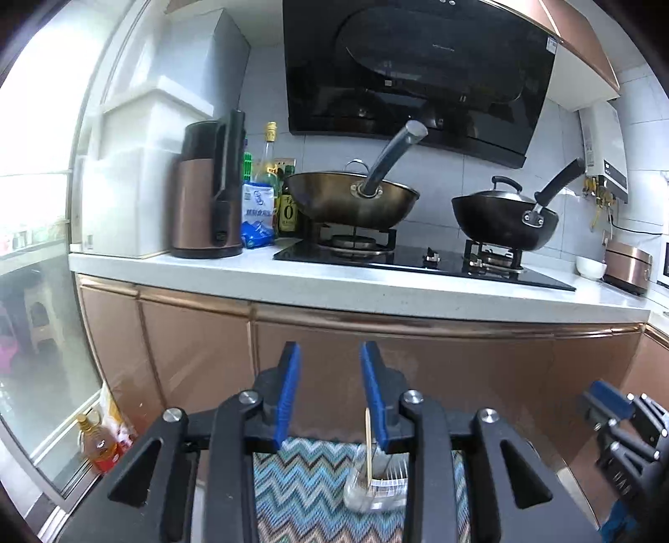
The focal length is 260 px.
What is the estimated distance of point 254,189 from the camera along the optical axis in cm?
55.9

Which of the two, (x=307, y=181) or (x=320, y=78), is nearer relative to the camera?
(x=307, y=181)

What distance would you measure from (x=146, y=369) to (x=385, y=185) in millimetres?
647

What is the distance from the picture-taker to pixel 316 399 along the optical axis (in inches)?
16.41

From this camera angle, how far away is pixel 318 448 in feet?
1.38

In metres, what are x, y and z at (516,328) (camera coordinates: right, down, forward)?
(0.316, 0.080, 0.352)

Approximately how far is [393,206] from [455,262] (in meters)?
0.20

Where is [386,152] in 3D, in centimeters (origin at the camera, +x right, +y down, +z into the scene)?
(7.8, -18.3, 32.7)

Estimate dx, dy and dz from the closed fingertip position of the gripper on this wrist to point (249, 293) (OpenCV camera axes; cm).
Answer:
(-12.1, -1.7, 23.6)

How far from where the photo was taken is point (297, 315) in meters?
0.38

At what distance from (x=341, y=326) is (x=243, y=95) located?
3.219 ft

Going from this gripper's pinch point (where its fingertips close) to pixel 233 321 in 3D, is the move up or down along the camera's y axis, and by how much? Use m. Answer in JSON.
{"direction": "down", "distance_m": 0.029}

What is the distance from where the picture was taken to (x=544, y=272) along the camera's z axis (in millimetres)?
684

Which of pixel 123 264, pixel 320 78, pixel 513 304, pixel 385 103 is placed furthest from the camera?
pixel 385 103

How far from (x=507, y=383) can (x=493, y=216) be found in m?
0.37

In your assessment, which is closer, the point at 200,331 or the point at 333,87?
the point at 200,331

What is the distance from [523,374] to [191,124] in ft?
2.63

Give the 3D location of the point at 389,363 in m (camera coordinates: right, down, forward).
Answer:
(0.091, 0.130, 0.385)

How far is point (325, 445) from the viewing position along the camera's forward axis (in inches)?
16.97

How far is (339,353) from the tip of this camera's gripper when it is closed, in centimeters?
26.7

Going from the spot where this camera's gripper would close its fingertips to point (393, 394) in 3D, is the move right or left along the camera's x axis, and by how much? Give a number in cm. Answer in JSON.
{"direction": "right", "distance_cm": 2.2}

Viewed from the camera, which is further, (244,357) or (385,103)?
(385,103)

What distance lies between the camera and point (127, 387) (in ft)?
1.57

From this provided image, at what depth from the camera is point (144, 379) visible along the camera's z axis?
0.46 metres

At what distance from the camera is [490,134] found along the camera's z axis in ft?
2.19

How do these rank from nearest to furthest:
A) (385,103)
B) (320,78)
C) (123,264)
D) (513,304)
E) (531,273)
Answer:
1. (513,304)
2. (123,264)
3. (531,273)
4. (320,78)
5. (385,103)

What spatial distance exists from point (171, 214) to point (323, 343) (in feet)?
1.22
